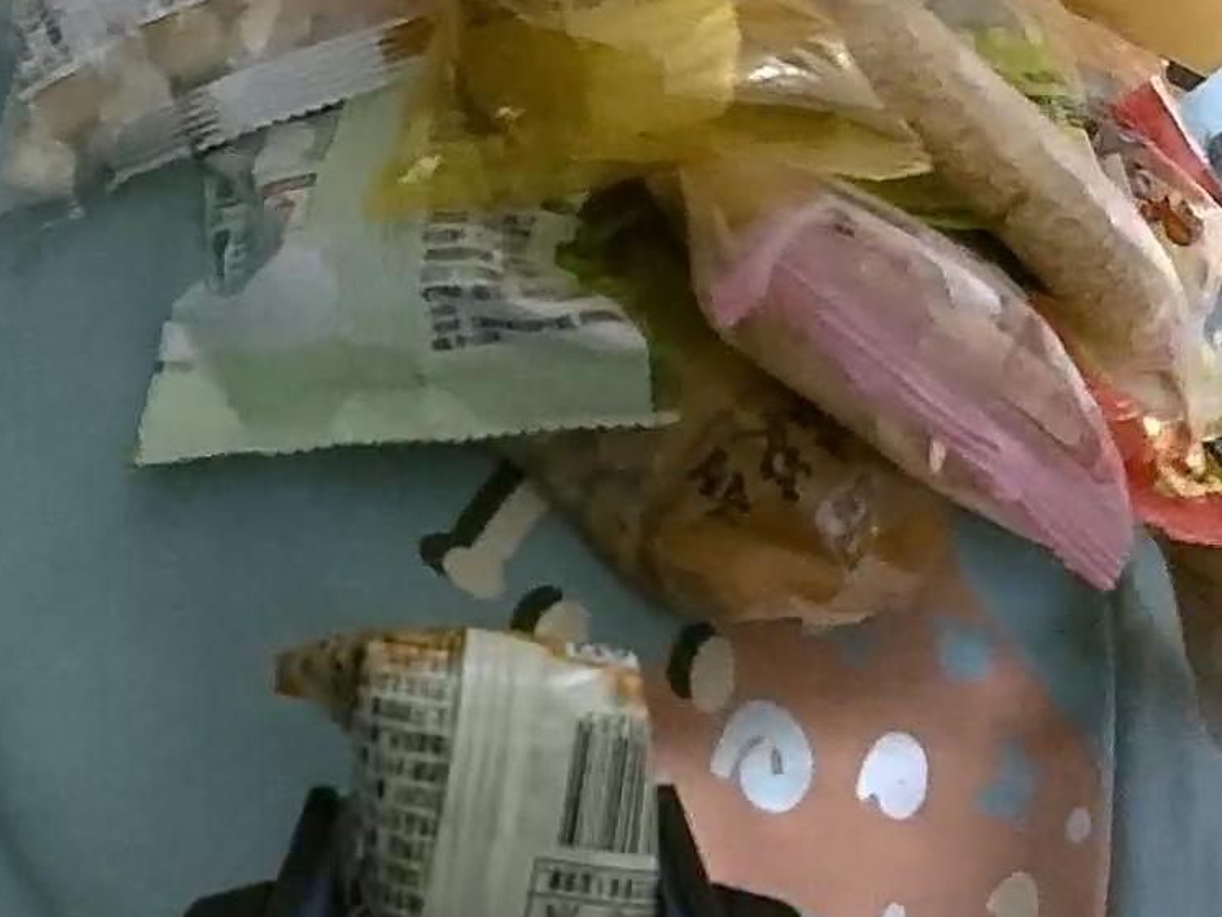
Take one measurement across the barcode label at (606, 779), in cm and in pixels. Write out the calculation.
Real size: about 1.4 cm
Edges: (606, 714), (606, 852)
Size in pixels = 852 - 714 = 138 px
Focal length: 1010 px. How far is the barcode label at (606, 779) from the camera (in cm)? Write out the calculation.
Depth = focal length * real size / size in pixels = 1010 * 1.4 / 138 = 10.2 cm
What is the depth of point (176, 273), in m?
0.173
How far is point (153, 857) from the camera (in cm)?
15.0
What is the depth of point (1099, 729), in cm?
19.5
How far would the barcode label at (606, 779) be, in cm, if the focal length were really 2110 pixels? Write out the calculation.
Depth = focal length * real size / size in pixels = 2110 * 1.4 / 138 = 21.4 cm
